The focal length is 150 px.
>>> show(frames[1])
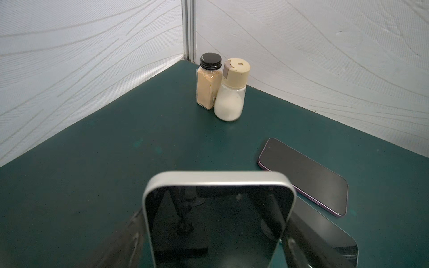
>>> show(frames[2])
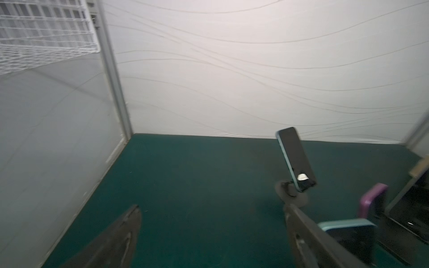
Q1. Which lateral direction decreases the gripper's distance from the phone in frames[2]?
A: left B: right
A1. B

